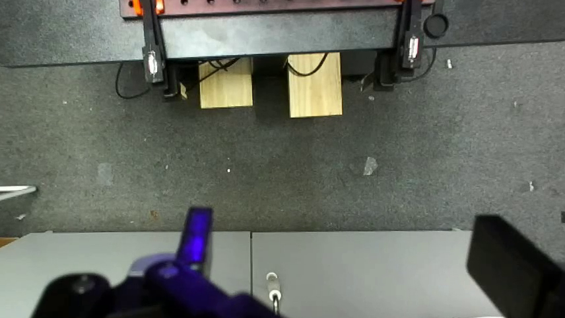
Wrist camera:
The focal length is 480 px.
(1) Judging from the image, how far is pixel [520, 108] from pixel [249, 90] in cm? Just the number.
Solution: 65.6
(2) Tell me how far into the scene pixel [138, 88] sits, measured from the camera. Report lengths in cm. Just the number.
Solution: 117.5
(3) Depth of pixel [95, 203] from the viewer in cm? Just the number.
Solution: 117.4
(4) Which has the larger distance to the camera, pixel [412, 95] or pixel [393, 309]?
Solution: pixel [412, 95]
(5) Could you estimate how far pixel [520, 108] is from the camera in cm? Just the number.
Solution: 122.9
